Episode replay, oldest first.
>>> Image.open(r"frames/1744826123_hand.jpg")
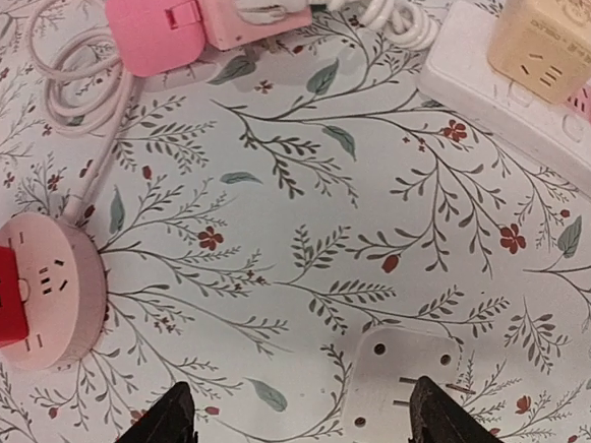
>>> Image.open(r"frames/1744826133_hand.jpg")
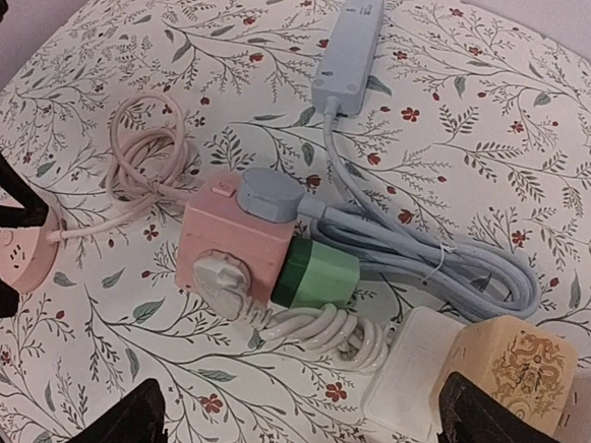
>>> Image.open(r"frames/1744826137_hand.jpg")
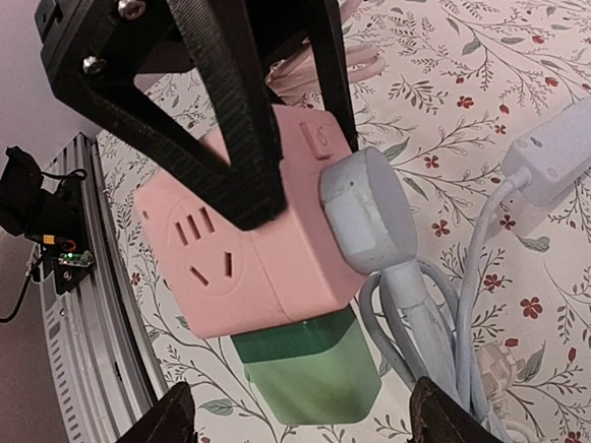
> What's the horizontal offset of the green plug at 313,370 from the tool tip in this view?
For the green plug at 313,370: 0.004 metres right.
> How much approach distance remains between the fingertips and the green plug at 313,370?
Looks like 0.011 metres.
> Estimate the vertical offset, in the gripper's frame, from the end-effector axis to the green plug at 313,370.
Around 0.001 metres up, I think.
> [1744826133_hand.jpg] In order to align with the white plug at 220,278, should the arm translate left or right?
Looks like left.
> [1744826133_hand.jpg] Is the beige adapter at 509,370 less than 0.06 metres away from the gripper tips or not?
no
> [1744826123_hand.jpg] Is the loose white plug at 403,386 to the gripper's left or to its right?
Right, that's it.
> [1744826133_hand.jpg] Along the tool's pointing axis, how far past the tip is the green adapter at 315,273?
About 0.102 metres.
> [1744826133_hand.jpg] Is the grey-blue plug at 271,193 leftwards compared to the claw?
yes
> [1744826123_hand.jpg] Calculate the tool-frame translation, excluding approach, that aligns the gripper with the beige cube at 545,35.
The offset is 0.123 metres right and 0.119 metres up.
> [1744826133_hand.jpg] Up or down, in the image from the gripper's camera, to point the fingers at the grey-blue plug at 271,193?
Go up to aim at the grey-blue plug at 271,193.
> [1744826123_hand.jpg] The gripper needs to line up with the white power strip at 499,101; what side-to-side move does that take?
Should be 0.117 metres right.
